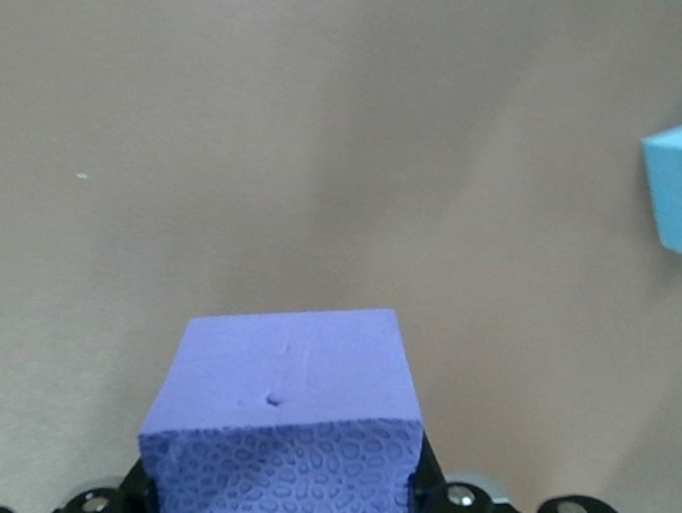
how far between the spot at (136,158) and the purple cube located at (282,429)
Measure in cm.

19.9 centimetres or so.

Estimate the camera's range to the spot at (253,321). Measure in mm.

Its depth is about 165 millimetres.

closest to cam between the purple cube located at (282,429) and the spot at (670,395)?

The purple cube located at (282,429) is closest.

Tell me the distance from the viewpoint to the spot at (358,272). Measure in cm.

The depth is 31.0 centimetres.

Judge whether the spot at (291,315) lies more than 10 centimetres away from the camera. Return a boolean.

True

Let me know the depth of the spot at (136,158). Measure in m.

0.280 metres from the camera.

